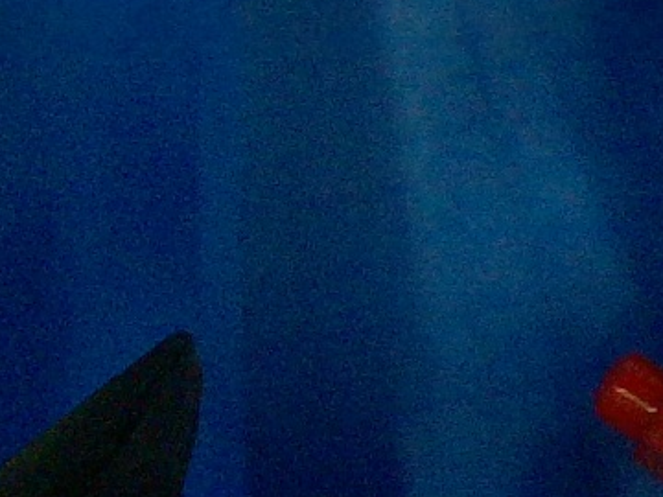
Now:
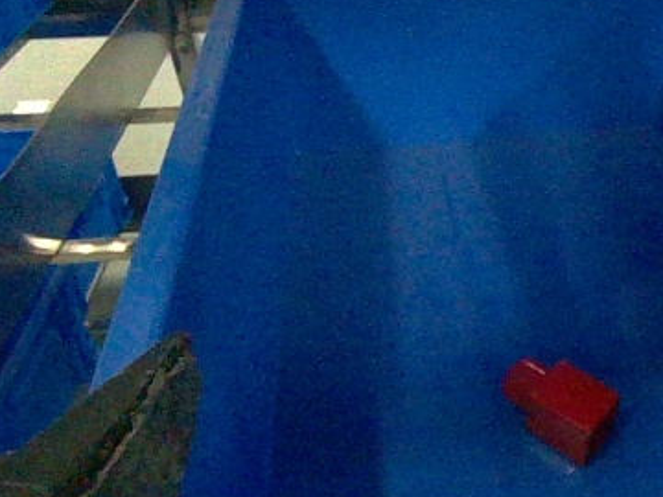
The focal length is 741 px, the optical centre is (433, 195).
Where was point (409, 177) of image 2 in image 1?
[407, 14]
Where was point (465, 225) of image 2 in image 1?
[499, 92]
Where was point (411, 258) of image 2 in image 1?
[424, 157]
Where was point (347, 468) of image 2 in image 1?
out of view
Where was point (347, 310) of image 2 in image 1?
[334, 257]
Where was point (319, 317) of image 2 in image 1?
[292, 273]
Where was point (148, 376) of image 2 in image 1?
on the gripper
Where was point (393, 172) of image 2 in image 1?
[381, 7]
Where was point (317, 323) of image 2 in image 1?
[290, 284]
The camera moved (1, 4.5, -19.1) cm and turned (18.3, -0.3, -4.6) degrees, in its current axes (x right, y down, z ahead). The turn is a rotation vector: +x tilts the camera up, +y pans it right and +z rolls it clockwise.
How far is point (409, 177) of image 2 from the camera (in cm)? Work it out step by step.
Match in image 1: (407, 14)
Lens distortion: small
With the camera's turn undone = (407, 14) rotated by (-18.3, 0.3, 4.6) degrees = (416, 253)
Shift in y = 253 - 177 = 76 px
Pixels from centre = 253 - 195 = 58 px
Depth = (focal length * move down - pixels from centre * move ahead) / shift = (741 * 4.5 - 58 * (-19.1)) / 76 = (3334.5 - (-1107.8)) / 76 = 4442.3 / 76 = 58.5 cm
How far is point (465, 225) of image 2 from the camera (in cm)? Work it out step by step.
Match in image 1: (499, 92)
Lens distortion: small
With the camera's turn undone = (499, 92) rotated by (-18.3, 0.3, 4.6) degrees = (502, 336)
Shift in y = 336 - 225 = 111 px
Pixels from centre = 336 - 195 = 141 px
Depth = (focal length * move down - pixels from centre * move ahead) / shift = (741 * 4.5 - 141 * (-19.1)) / 111 = (3334.5 - (-2693.1)) / 111 = 6027.6 / 111 = 54.3 cm
